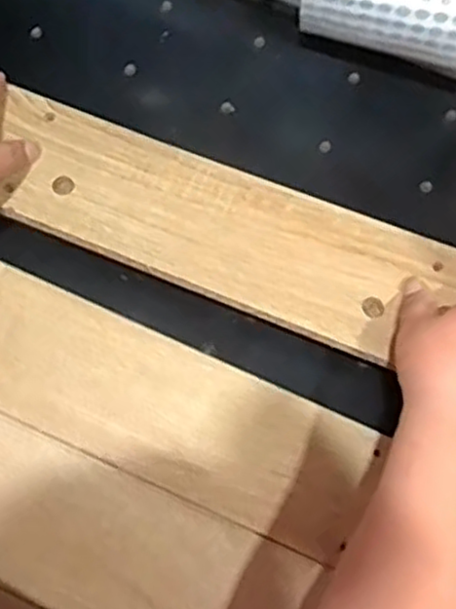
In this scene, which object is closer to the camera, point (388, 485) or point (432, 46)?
point (388, 485)

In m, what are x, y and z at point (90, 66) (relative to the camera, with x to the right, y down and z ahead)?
(-0.109, -0.188, 0.571)

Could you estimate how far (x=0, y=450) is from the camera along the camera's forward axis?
448 mm

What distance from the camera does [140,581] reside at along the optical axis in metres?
0.432

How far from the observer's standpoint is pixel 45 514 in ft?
1.448

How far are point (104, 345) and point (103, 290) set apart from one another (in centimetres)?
4.7

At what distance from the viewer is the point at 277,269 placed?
0.486 m

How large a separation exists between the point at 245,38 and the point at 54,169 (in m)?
0.208

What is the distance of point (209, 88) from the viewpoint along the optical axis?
577 mm

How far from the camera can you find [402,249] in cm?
50.2

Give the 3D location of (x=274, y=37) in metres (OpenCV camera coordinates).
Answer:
(0.038, -0.218, 0.597)

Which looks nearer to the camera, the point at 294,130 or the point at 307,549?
the point at 307,549

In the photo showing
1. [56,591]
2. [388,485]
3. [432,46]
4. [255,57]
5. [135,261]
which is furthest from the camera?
[255,57]

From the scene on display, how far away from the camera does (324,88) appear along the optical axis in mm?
590

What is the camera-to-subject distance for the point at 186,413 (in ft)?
1.523

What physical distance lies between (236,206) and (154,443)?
0.555ft

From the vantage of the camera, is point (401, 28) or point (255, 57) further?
point (255, 57)

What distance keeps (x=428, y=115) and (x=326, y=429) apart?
0.274m

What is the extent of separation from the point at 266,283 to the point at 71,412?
6.00 inches

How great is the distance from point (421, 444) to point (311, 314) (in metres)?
0.124

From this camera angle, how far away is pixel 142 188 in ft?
1.634

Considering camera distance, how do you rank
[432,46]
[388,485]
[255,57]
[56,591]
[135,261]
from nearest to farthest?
[388,485] → [56,591] → [135,261] → [432,46] → [255,57]

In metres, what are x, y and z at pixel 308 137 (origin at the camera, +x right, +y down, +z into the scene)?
(0.063, -0.130, 0.573)
